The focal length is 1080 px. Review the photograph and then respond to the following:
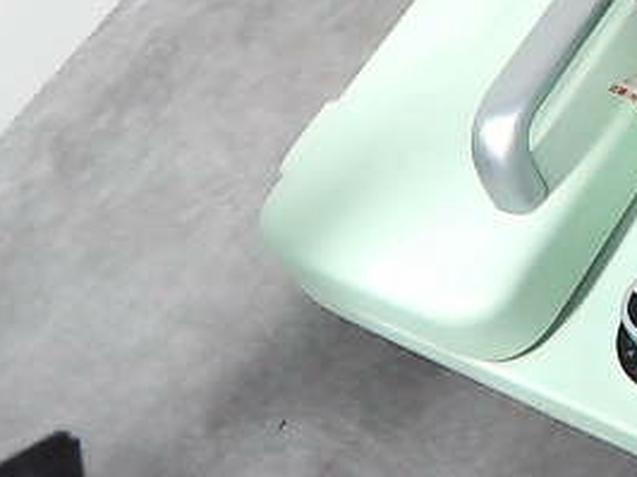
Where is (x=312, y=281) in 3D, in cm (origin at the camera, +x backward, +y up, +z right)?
(-48.7, -1.9, -0.3)

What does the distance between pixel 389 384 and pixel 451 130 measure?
0.132 meters

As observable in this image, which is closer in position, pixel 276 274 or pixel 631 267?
pixel 631 267

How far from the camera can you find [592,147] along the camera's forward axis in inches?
16.04

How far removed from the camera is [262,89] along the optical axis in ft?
2.445

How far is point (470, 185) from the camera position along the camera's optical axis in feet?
1.416

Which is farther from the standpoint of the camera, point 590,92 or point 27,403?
point 27,403

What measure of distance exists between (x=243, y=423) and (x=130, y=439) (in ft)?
0.253

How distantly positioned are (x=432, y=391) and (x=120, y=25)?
549 millimetres

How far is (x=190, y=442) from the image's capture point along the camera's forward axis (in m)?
0.574

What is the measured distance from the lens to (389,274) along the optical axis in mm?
433

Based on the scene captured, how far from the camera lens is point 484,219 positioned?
415 millimetres

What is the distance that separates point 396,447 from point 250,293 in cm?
16.0

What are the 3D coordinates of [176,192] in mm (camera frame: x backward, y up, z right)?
(-727, 30, -93)

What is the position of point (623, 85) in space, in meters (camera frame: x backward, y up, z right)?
(-0.414, 0.061, 0.120)

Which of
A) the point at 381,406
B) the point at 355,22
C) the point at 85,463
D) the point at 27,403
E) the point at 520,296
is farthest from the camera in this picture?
the point at 355,22

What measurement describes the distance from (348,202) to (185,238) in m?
0.238

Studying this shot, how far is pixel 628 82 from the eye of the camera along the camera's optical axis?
1.358 feet

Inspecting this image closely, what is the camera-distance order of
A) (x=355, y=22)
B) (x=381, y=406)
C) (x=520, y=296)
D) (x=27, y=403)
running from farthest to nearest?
(x=355, y=22)
(x=27, y=403)
(x=381, y=406)
(x=520, y=296)

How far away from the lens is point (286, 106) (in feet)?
2.345

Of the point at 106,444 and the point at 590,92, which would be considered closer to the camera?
the point at 590,92

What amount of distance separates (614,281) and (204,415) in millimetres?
257

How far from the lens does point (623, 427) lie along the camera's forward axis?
369mm
